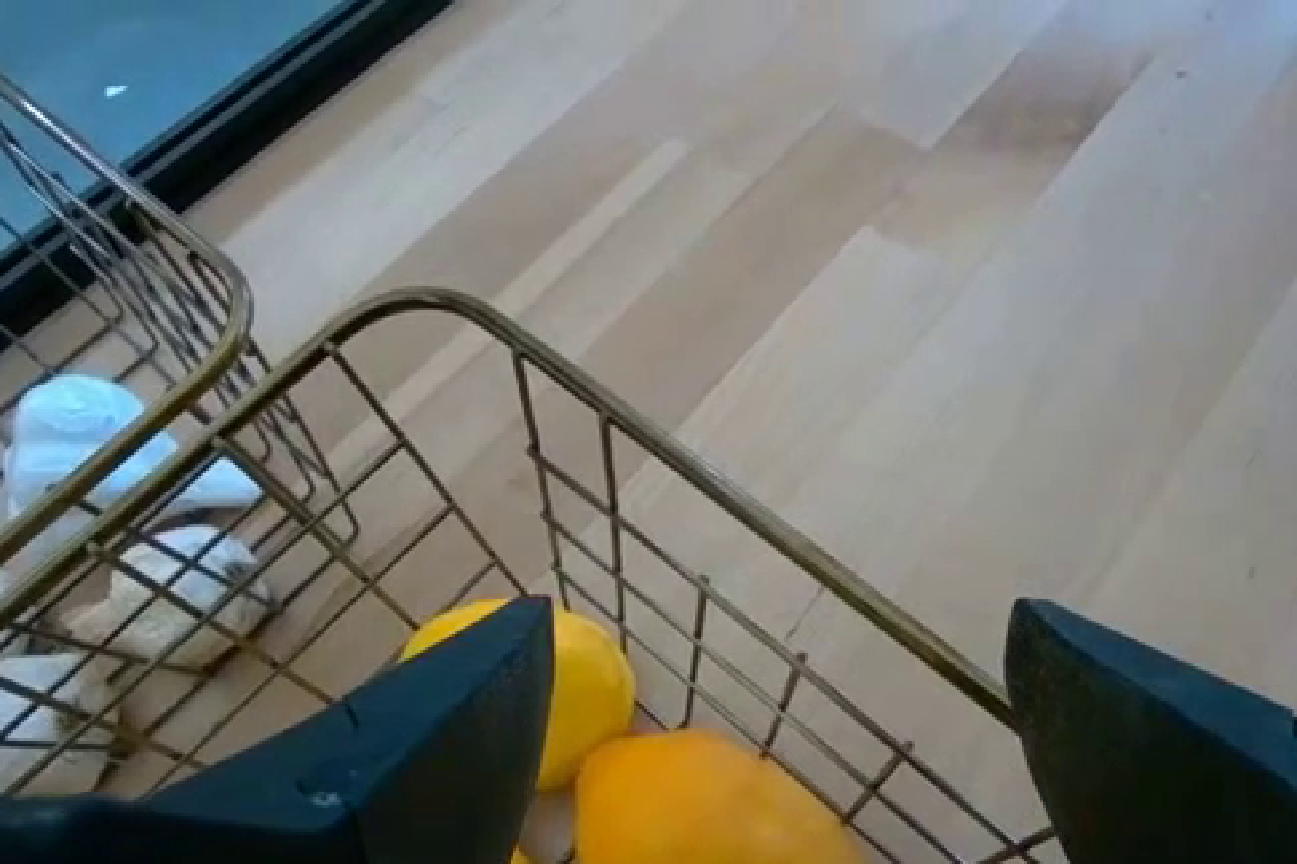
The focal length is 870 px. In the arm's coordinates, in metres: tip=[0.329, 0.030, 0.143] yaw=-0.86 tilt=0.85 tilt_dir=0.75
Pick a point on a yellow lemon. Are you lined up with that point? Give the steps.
Yellow lemon: at (595, 691)
Spot straight below the gripper: (741, 789)
Gap right in the picture ≈ -0.037 m
Gap up in the picture ≈ 0.026 m
Picture right, in the arm's axes = (cos(yaw), sin(yaw)) = (cos(-0.86), sin(-0.86)) = (0.652, -0.758)
Picture up, in the arm's axes = (-sin(yaw), cos(yaw)) = (0.758, 0.652)
Move = gap right · picture right + gap up · picture up = -0.037 · (0.652, -0.758) + 0.026 · (0.758, 0.652) = (-0.004, 0.045) m
Goal = tip + move = (0.329, 0.030) + (-0.004, 0.045) = (0.325, 0.075) m
Length of the move = √((-0.004)² + 0.045²) = 0.045 m
Lined up (within 0.02 m)? 0.045 ≥ 0.02, so no
